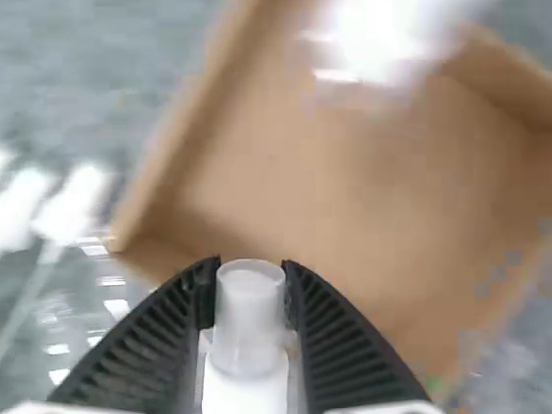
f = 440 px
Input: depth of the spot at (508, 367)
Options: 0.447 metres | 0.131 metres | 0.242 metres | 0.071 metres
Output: 0.242 metres
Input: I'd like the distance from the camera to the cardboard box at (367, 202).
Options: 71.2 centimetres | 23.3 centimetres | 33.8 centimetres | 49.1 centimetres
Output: 23.3 centimetres
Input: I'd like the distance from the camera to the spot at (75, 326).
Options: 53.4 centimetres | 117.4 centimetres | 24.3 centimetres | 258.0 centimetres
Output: 24.3 centimetres
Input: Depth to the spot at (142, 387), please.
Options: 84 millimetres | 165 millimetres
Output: 84 millimetres
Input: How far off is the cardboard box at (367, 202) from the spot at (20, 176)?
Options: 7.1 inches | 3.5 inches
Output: 7.1 inches
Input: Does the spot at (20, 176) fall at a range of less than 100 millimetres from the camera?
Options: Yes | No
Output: No
